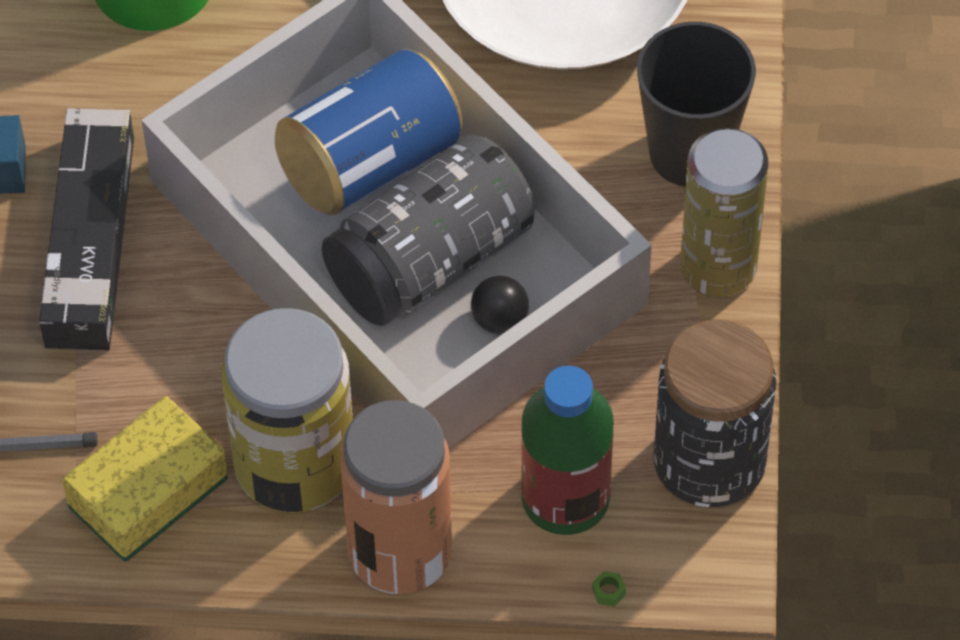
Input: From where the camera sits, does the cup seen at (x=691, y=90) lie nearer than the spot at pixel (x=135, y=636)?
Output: Yes.
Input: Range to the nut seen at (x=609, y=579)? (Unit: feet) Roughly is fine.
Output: 7 feet.
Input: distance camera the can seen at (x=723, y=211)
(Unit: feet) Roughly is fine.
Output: 8 feet.
